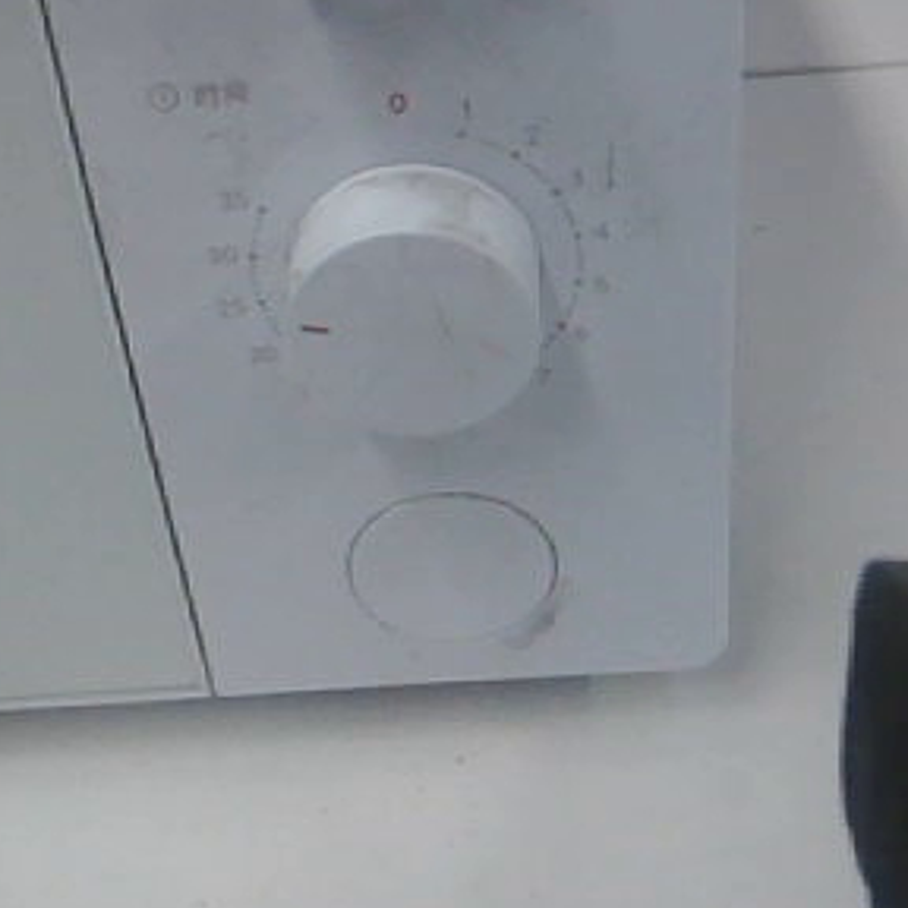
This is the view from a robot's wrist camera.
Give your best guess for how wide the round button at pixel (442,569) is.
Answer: about 0.035 m
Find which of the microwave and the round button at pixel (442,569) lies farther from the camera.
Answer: the round button
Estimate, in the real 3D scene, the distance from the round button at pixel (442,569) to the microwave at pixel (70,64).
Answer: about 0.108 m
